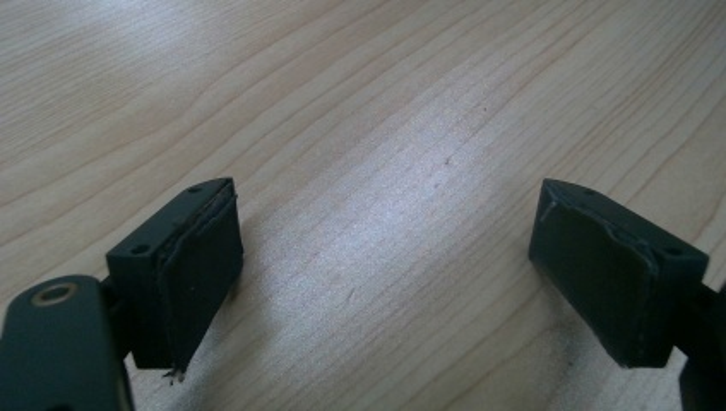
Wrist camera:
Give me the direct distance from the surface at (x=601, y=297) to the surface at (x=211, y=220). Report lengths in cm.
7.7 centimeters.

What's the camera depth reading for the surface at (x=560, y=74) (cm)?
13.2 centimeters.

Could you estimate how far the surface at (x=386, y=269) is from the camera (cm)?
10.2 centimeters.

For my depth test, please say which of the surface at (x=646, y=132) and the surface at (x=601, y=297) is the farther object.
The surface at (x=646, y=132).

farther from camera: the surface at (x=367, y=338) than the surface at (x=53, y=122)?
No.

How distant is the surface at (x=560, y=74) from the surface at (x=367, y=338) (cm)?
11.3 centimeters.

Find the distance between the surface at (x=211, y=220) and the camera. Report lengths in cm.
7.8 centimeters.

